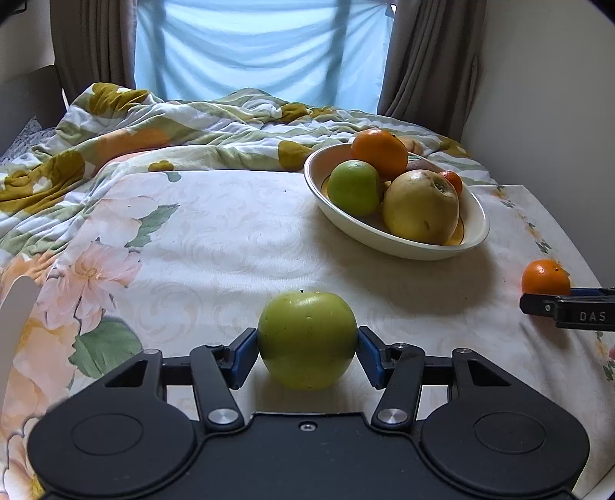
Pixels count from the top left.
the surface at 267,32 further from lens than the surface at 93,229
yes

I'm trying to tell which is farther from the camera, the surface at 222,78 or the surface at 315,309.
surface at 222,78

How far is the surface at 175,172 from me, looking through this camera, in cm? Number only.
29.9

